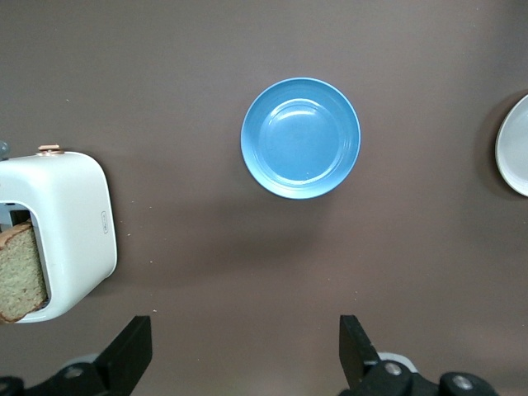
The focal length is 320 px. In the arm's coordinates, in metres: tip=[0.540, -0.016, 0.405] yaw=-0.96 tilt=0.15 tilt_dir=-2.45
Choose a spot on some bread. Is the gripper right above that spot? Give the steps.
Bread: pixel (22, 286)
Where the gripper would land: (257, 183)
Offset right in the picture ≈ -0.296 m
Offset up in the picture ≈ -0.095 m
Picture right, in the arm's axes = (cos(yaw), sin(yaw)) = (cos(-0.96), sin(-0.96)) = (0.574, -0.819)
Picture up, in the arm's axes = (-sin(yaw), cos(yaw)) = (0.819, 0.574)
Move = offset right × picture right + offset up × picture up = -0.296 × (0.574, -0.819) + (-0.095) × (0.819, 0.574) = (-0.248, 0.188) m
New position = tip + move = (0.540, -0.016) + (-0.248, 0.188) = (0.292, 0.172) m
Length of the move = √((-0.248)² + 0.188²) = 0.311 m
Lined up (within 0.02 m)? 0.311 ≥ 0.02, so no
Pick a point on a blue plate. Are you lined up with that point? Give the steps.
Blue plate: pixel (301, 135)
Where the gripper would land: (257, 183)
Offset right in the picture ≈ 0.077 m
Offset up in the picture ≈ 0.077 m
Picture right, in the arm's axes = (cos(yaw), sin(yaw)) = (cos(-0.96), sin(-0.96)) = (0.574, -0.819)
Picture up, in the arm's axes = (-sin(yaw), cos(yaw)) = (0.819, 0.574)
Move = offset right × picture right + offset up × picture up = 0.077 × (0.574, -0.819) + 0.077 × (0.819, 0.574) = (0.107, -0.019) m
New position = tip + move = (0.540, -0.016) + (0.107, -0.019) = (0.647, -0.035) m
Length of the move = √(0.107² + (-0.019)²) = 0.109 m
Lined up (within 0.02 m)? 0.109 ≥ 0.02, so no
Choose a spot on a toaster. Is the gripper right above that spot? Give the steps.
Toaster: pixel (55, 187)
Where the gripper would land: (257, 183)
Offset right in the picture ≈ -0.264 m
Offset up in the picture ≈ 0.022 m
Picture right, in the arm's axes = (cos(yaw), sin(yaw)) = (cos(-0.96), sin(-0.96)) = (0.574, -0.819)
Picture up, in the arm's axes = (-sin(yaw), cos(yaw)) = (0.819, 0.574)
Move = offset right × picture right + offset up × picture up = -0.264 × (0.574, -0.819) + 0.022 × (0.819, 0.574) = (-0.134, 0.229) m
New position = tip + move = (0.540, -0.016) + (-0.134, 0.229) = (0.406, 0.213) m
Length of the move = √((-0.134)² + 0.229²) = 0.265 m
Lined up (within 0.02 m)? 0.265 ≥ 0.02, so no
